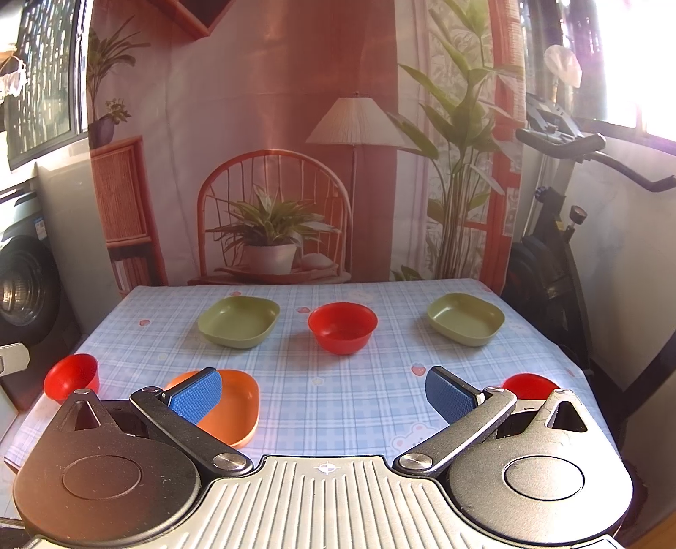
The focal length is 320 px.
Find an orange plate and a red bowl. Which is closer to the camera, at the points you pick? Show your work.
Orange plate: pixel (231, 422), depth: about 40.2 cm
Red bowl: pixel (343, 327), depth: about 57.6 cm
Compare the depths: 40.2 < 57.6
Closer to the camera: orange plate
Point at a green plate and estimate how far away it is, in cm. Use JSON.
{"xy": [461, 317], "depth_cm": 60.5}
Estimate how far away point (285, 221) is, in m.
0.803
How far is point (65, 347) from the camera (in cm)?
121.3
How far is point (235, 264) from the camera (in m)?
0.857
